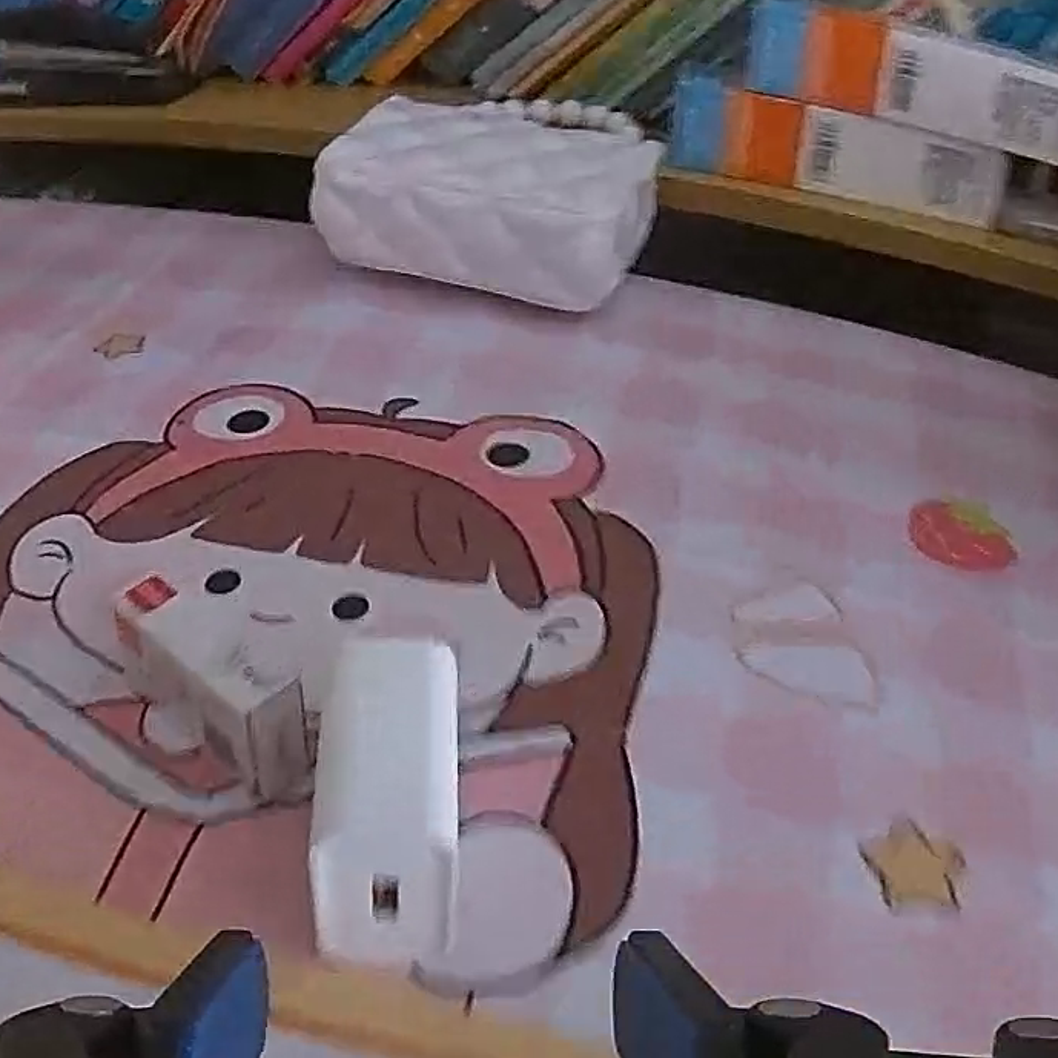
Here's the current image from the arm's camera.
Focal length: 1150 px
[request] Length of the white charger block at (384,782)? Use centimetres.
[reply] 6.5
[request] Which sits closer to the camera, the small carton at (247,713) or the white charger block at (384,782), in this frame?
[reply] white charger block
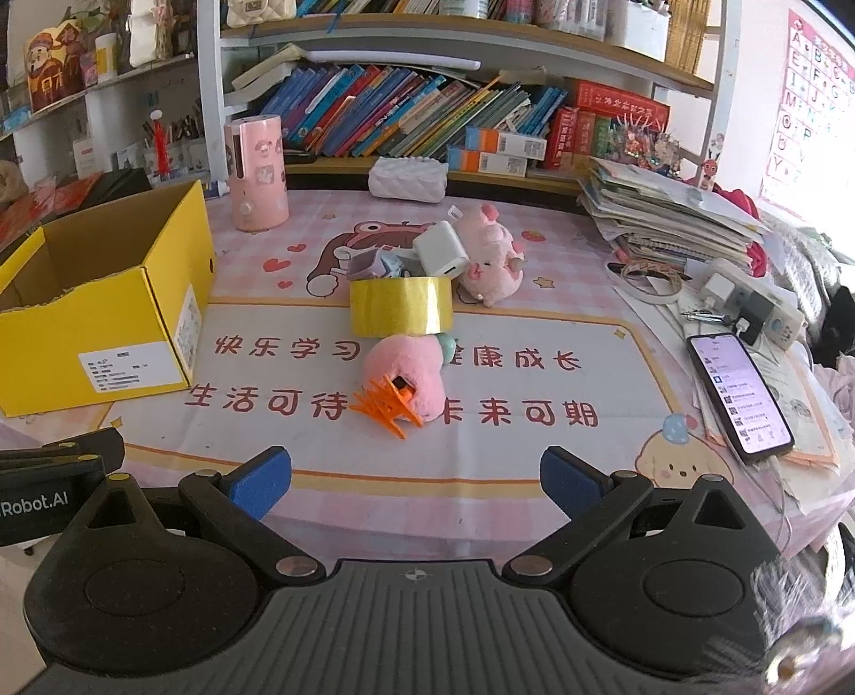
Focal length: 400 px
[request] Which sits closer to the camera, the yellow cardboard box or the pink cylinder, in this frame?
[reply] yellow cardboard box
